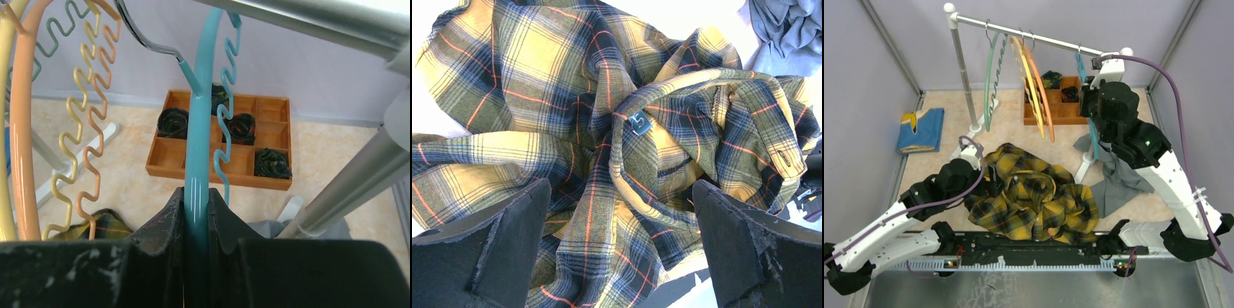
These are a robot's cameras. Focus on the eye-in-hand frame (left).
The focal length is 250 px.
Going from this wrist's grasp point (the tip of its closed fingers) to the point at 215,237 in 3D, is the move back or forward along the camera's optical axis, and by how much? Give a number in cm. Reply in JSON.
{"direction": "back", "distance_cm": 7.3}

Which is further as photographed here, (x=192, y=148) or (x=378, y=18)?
(x=192, y=148)

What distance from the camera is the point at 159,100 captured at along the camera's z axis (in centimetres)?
77.8

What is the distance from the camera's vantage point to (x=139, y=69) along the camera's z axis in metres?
0.71

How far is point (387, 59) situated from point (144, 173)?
0.62m

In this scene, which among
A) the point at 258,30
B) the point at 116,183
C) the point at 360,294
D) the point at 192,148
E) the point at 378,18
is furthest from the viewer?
the point at 116,183

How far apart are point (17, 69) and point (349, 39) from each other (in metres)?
0.20

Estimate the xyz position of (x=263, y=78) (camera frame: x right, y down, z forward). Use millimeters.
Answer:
(158, -208, 672)

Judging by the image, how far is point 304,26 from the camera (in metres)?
0.08

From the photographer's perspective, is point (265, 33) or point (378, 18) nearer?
point (378, 18)

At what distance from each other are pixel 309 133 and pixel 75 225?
0.65 m

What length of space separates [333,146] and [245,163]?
0.813 feet

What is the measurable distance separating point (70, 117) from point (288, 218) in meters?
0.69

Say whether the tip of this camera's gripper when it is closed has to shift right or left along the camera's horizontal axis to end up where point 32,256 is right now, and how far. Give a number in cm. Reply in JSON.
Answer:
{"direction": "left", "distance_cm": 1.9}

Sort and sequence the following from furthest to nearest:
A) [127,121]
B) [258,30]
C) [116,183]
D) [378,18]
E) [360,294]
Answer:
[127,121]
[116,183]
[258,30]
[378,18]
[360,294]

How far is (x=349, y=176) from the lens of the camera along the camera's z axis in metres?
0.12

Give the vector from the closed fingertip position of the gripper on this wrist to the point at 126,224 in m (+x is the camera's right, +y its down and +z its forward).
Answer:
(-0.172, 0.133, 0.410)

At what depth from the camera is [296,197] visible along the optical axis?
1.928 feet

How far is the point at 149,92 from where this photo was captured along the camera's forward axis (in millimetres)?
775

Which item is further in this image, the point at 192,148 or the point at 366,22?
the point at 192,148

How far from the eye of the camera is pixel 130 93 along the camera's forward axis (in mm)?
793

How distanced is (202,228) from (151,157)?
0.54 m

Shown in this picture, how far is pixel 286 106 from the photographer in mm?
703

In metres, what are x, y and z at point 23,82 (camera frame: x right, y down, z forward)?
(-0.128, -0.052, 0.175)

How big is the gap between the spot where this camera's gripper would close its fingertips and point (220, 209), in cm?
4.7

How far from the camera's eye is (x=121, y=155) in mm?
684

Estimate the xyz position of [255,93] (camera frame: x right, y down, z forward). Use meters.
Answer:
(0.146, -0.179, 0.717)
